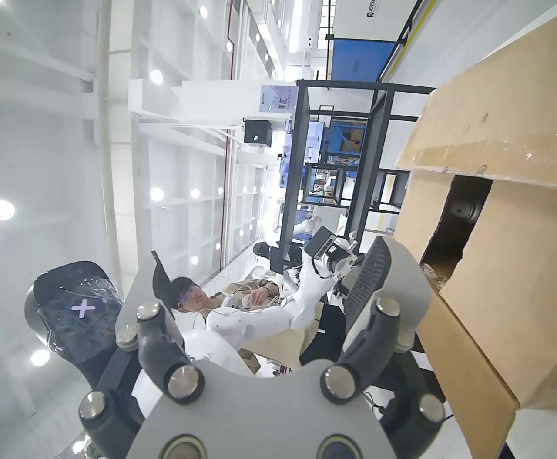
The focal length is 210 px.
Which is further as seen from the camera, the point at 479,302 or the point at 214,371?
the point at 479,302

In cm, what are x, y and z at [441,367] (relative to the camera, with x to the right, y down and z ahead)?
(15.9, 12.3, 19.0)

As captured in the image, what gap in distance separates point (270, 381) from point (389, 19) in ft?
13.176

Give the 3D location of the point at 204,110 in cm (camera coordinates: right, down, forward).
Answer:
(-127.9, -236.7, 387.3)

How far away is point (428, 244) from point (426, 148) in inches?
4.59

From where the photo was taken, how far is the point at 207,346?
44.2cm

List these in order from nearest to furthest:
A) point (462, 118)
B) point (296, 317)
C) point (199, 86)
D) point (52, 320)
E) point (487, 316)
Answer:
point (487, 316)
point (462, 118)
point (52, 320)
point (296, 317)
point (199, 86)

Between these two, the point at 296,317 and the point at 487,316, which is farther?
the point at 296,317

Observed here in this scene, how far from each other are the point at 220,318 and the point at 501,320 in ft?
1.935

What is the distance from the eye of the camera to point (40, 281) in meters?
0.408

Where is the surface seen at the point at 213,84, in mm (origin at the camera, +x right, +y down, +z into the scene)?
(-1080, -2758, 3689)

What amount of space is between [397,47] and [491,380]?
4.364 metres

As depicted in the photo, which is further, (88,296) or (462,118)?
(88,296)

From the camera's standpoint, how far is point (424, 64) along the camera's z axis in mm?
2032

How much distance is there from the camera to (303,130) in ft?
3.168

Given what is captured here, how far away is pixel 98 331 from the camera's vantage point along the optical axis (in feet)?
1.368

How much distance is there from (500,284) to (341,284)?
31.5 cm

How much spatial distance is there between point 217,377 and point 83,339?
1.716ft

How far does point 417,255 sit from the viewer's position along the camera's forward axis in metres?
0.253

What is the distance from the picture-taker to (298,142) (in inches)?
35.72

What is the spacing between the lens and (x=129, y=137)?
3.132 metres

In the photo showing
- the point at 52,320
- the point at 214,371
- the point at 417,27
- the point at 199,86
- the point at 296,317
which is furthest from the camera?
the point at 199,86

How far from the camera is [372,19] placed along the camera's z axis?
2490 millimetres
